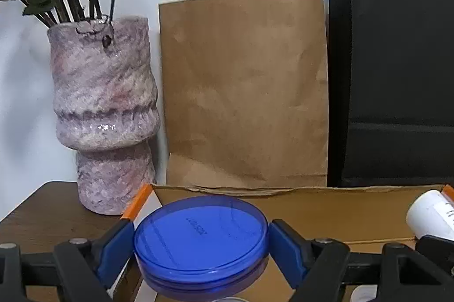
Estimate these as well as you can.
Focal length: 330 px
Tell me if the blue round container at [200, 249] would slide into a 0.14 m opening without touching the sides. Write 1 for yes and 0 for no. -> 1
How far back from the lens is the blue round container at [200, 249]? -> 0.133 m.
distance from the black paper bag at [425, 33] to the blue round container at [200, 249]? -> They're about 0.329 m apart.
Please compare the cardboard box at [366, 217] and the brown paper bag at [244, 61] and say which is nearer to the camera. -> The cardboard box is closest.
